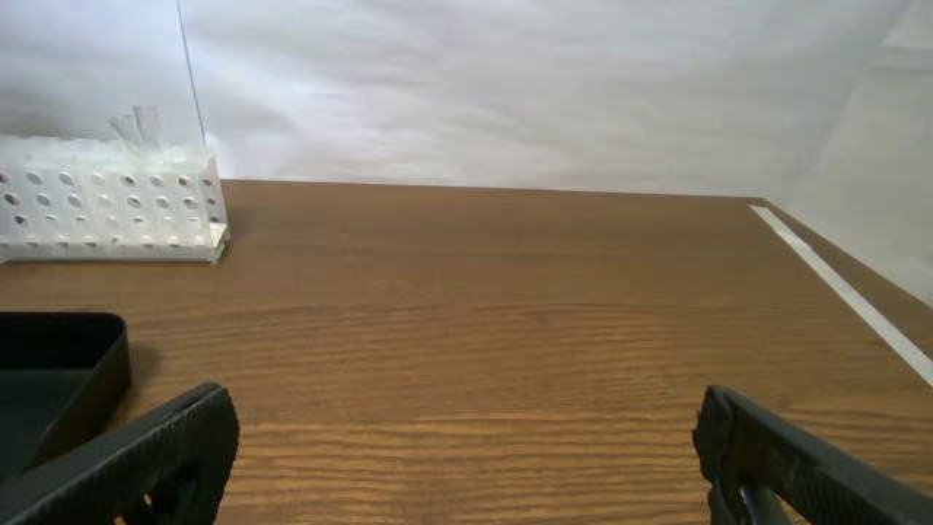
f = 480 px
- fingertip distance (the black tray at [63, 349]): 33 cm
